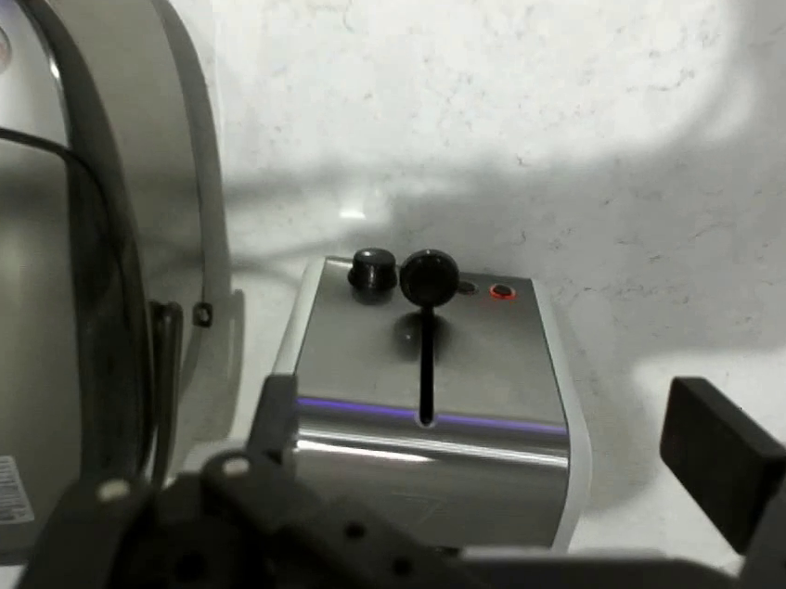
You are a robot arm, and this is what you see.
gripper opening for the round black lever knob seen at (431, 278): 31 millimeters
